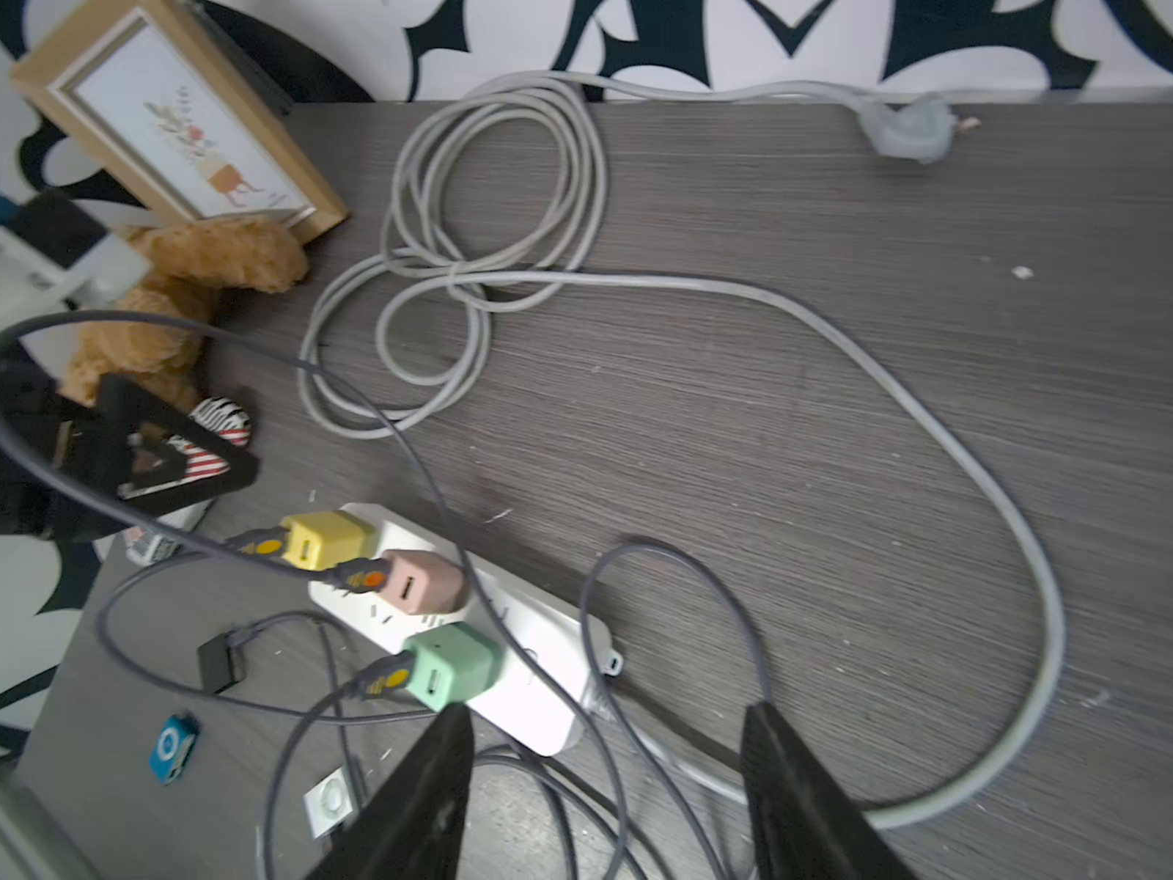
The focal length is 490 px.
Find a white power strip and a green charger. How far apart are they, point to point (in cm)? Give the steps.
White power strip: at (521, 707), depth ≈ 29.4 cm
Green charger: at (458, 658), depth ≈ 27.2 cm
Offset across the image ≈ 4.7 cm
Depth offset = 29.4 − 27.2 = 2.2 cm
Total distance = √(offset across the image² + depth offset²) = √(4.7² + 2.2²) = 5.2 cm
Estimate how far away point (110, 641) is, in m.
0.466
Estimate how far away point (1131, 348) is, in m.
0.258
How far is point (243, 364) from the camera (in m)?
0.495
